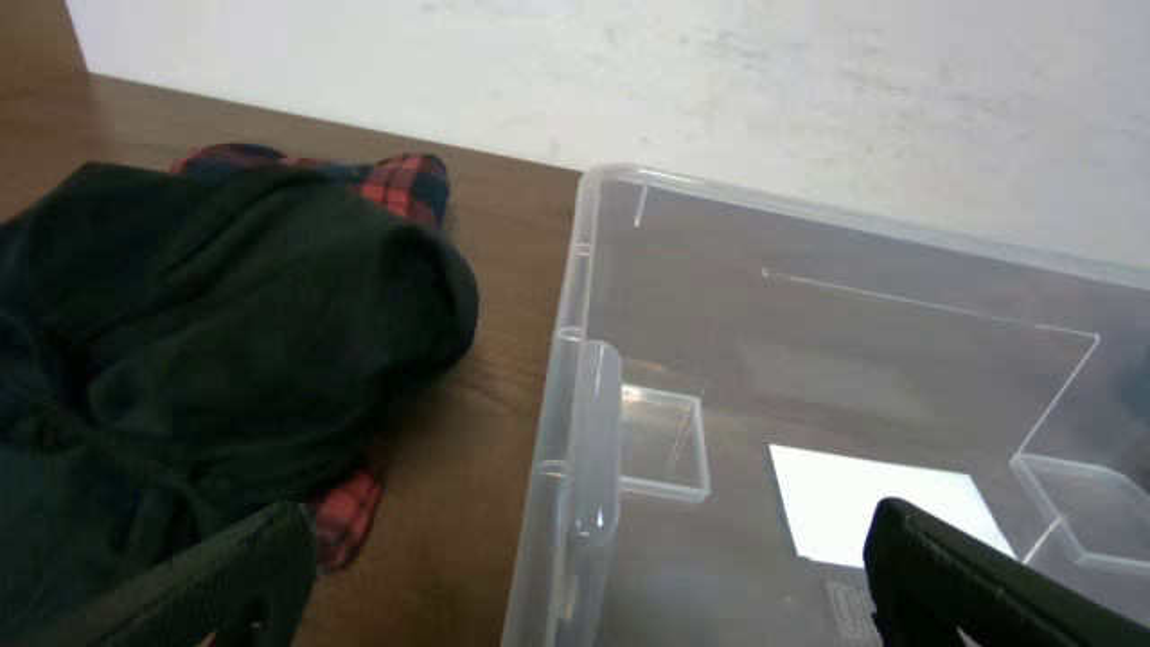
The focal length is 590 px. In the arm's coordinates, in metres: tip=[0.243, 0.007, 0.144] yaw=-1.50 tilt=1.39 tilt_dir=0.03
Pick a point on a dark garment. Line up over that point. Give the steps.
Dark garment: pixel (238, 313)
Spot straight below the gripper: (541, 630)
Gap right in the image ≈ -0.125 m
Gap up in the image ≈ 0.134 m
Image right, in the arm's axes = (cos(yaw), sin(yaw)) = (cos(-1.50), sin(-1.50)) = (0.071, -0.997)
Image up, in the arm's axes = (-sin(yaw), cos(yaw)) = (0.997, 0.071)
Move = gap right * image right + gap up * image up = -0.125 * (0.071, -0.997) + 0.134 * (0.997, 0.071) = (0.125, 0.134) m
Goal = tip + move = (0.243, 0.007) + (0.125, 0.134) = (0.368, 0.141) m
Length of the move = sqrt(0.125^2 + 0.134^2) = 0.183 m
Lined up to begin with (within 0.02 m)? 0.183 >= 0.02, so no
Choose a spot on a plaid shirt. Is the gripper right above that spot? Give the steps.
Plaid shirt: pixel (401, 182)
Spot straight below the gripper: (541, 630)
Gap right in the image ≈ -0.099 m
Gap up in the image ≈ 0.299 m
Image right, in the arm's axes = (cos(yaw), sin(yaw)) = (cos(-1.50), sin(-1.50)) = (0.071, -0.997)
Image up, in the arm's axes = (-sin(yaw), cos(yaw)) = (0.997, 0.071)
Move = gap right * image right + gap up * image up = -0.099 * (0.071, -0.997) + 0.299 * (0.997, 0.071) = (0.291, 0.120) m
Goal = tip + move = (0.243, 0.007) + (0.291, 0.120) = (0.534, 0.127) m
Length of the move = sqrt(0.291^2 + 0.120^2) = 0.315 m
Lined up (within 0.02 m)? 0.315 >= 0.02, so no
